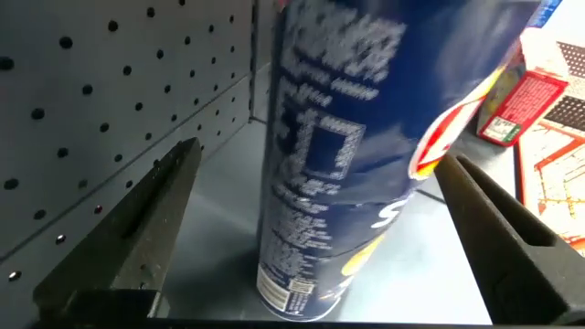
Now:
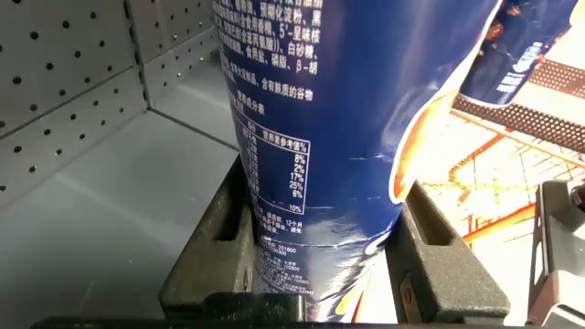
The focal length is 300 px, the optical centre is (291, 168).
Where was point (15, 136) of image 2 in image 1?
[156, 148]
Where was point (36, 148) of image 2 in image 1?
hidden
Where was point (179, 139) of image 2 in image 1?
hidden
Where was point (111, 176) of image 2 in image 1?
[234, 191]
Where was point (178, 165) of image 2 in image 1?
hidden
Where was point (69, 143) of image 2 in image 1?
hidden
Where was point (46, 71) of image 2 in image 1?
[189, 79]
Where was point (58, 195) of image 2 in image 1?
[188, 210]
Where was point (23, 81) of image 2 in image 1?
[171, 90]
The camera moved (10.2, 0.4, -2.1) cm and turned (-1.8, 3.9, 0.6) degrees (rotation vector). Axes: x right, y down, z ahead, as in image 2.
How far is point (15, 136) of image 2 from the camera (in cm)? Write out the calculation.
Match in image 1: (156, 148)
Lens distortion: small
Without the rotation = (156, 148) rotated by (1.8, -3.9, -0.6) degrees = (130, 139)
Shift in x = 130 - 15 = 115 px
Pixels from centre = 130 - 291 = -161 px
Depth = (focal length * move right - pixels from centre * move ahead) / shift = (300 * 10.2 - (-161) * (-2.1)) / 115 = (3060 - 338.1) / 115 = 2721.9 / 115 = 23.7 cm
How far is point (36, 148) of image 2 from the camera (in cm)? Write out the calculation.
Match in image 1: hidden, so can't triangulate
Estimated depth: about 24.7 cm
